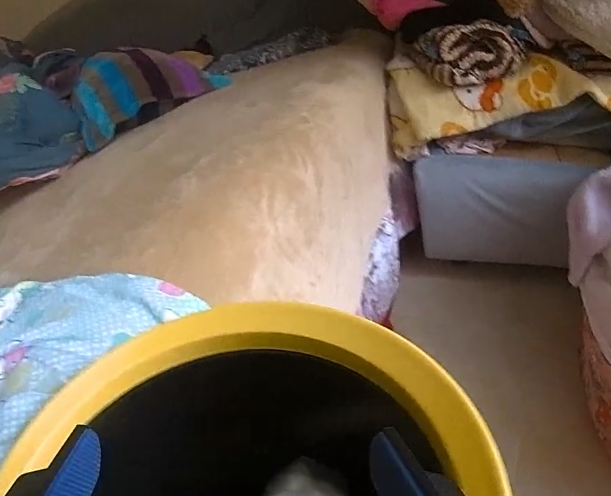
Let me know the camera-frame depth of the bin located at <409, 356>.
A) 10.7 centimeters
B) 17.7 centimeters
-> B) 17.7 centimeters
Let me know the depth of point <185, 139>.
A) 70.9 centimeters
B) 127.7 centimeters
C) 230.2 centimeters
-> A) 70.9 centimeters
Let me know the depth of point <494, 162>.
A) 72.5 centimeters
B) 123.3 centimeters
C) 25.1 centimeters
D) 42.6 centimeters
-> A) 72.5 centimeters
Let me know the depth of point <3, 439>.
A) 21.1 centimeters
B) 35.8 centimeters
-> A) 21.1 centimeters
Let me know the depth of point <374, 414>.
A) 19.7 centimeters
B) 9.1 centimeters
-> A) 19.7 centimeters
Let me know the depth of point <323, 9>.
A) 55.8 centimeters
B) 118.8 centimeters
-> B) 118.8 centimeters
